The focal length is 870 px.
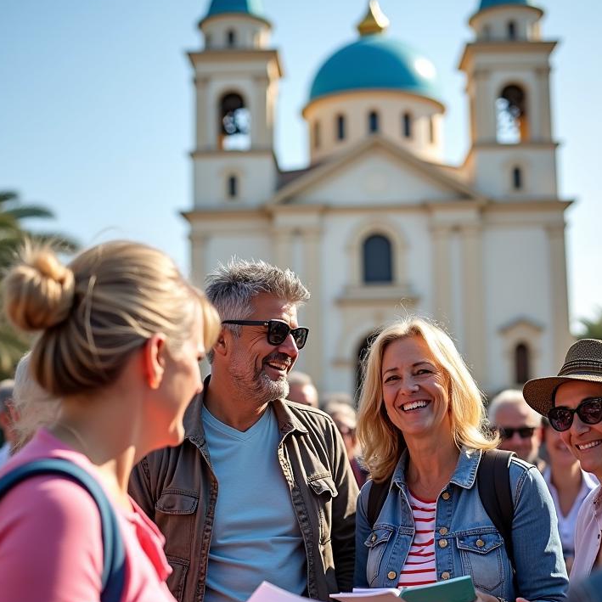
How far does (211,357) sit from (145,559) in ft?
5.89

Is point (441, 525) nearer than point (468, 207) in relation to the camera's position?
Yes

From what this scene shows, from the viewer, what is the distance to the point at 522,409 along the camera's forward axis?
5.66 metres

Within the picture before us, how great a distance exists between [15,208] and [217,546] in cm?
1580

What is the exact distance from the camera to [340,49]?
124 feet

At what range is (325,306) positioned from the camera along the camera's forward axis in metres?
30.6

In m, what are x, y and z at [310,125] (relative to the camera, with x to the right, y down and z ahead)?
(0.39, -7.48, 37.57)

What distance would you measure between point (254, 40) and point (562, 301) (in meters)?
14.7

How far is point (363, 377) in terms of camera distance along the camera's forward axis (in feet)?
11.6

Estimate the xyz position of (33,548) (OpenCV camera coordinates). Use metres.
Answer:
(-0.45, 0.42, 1.44)

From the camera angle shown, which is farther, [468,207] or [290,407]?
[468,207]

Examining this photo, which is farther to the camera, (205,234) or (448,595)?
(205,234)

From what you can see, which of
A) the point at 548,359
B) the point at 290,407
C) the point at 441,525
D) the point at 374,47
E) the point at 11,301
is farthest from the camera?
the point at 374,47

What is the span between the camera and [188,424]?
129 inches

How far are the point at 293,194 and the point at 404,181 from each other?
162 inches

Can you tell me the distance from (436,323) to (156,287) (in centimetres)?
187

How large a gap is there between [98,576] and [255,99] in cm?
3142

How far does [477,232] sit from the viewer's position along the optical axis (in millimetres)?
31125

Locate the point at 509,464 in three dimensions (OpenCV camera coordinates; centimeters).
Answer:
(73, 57, 303)

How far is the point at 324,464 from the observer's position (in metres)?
3.42

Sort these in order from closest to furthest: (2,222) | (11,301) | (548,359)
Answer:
1. (11,301)
2. (2,222)
3. (548,359)

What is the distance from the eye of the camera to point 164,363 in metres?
1.84

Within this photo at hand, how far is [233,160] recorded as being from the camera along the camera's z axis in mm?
31686
